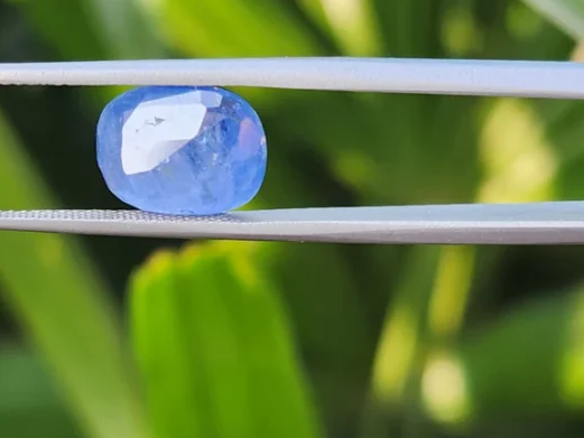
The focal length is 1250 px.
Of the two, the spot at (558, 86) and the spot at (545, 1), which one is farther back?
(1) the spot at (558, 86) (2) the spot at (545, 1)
(2) the spot at (545, 1)
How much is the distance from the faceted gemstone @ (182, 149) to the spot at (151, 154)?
0.2 centimeters.
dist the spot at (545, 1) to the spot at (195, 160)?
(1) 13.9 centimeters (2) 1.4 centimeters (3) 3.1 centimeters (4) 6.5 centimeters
(3) 3.1 centimeters
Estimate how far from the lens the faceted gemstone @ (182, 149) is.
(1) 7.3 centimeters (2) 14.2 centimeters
(1) 7.3 centimeters
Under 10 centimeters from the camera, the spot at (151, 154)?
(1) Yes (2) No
(1) Yes
